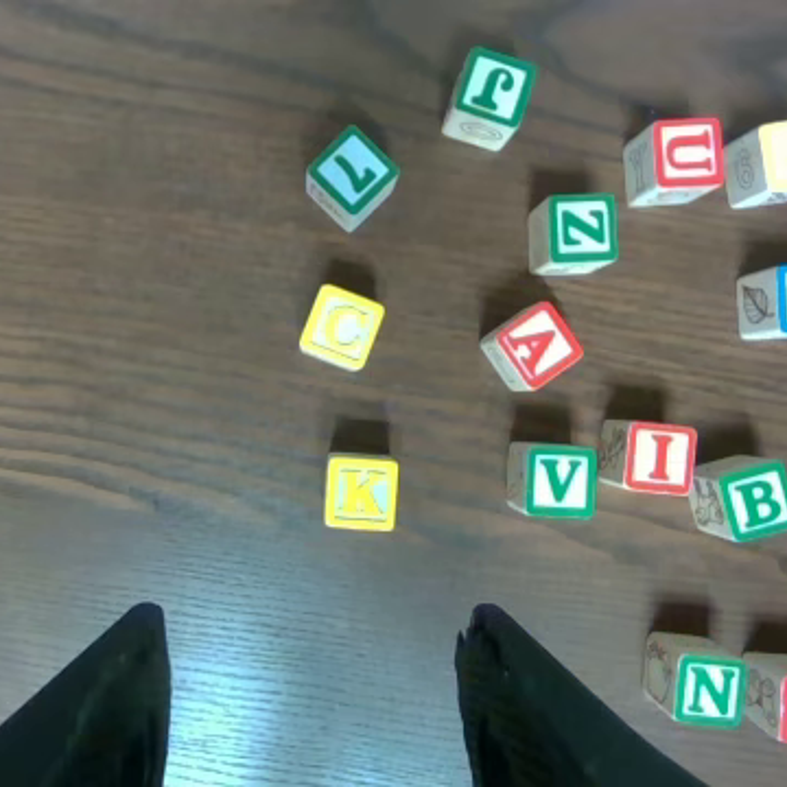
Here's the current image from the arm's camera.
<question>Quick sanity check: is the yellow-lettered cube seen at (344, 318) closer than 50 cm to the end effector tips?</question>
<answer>Yes</answer>
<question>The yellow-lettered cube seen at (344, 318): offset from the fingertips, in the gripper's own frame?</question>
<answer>Right 1.6 cm, down 3.3 cm and forward 22.0 cm</answer>
